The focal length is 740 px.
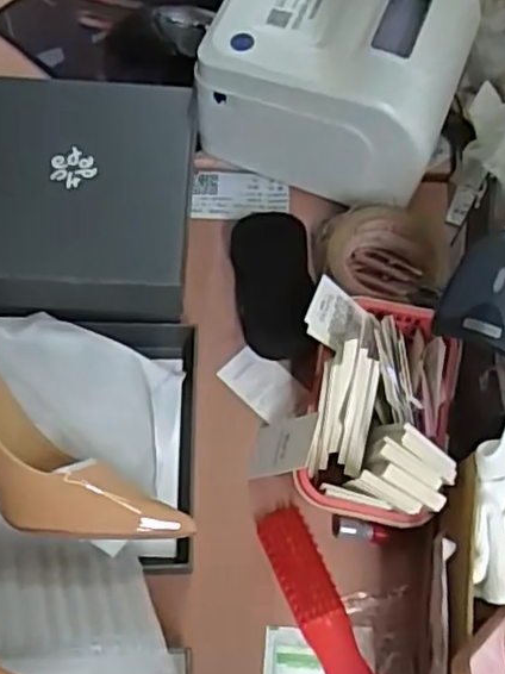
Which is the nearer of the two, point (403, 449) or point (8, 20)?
point (403, 449)

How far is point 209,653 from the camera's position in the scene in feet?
1.638

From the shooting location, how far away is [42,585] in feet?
1.481

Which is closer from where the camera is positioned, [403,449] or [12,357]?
[403,449]

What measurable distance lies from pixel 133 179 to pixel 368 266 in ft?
0.672

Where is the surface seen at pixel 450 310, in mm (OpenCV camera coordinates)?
(123, -16, 467)

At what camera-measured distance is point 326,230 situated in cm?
62.8

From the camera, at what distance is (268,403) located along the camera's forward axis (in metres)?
0.577

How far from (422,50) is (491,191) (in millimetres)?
116

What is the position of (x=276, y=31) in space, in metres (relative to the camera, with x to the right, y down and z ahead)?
(0.018, -0.229, 0.574)

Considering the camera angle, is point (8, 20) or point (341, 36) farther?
point (8, 20)

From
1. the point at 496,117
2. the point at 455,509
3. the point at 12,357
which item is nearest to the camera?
the point at 455,509

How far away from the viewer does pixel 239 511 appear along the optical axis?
21.07 inches

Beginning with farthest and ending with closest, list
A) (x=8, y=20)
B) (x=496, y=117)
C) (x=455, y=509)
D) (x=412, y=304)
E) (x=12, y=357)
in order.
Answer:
(x=8, y=20) → (x=496, y=117) → (x=412, y=304) → (x=12, y=357) → (x=455, y=509)

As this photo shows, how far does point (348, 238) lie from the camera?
2.038ft

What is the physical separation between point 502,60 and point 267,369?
354 mm

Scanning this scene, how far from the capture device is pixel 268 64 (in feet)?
1.842

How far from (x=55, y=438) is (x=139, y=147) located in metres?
0.222

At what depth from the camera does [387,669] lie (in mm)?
477

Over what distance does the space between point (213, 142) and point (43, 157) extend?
16.0 cm

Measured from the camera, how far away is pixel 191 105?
1.938 feet

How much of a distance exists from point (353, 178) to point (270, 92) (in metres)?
0.115

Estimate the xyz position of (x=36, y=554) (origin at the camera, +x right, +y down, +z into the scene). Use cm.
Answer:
(-14.2, 14.3, 47.9)
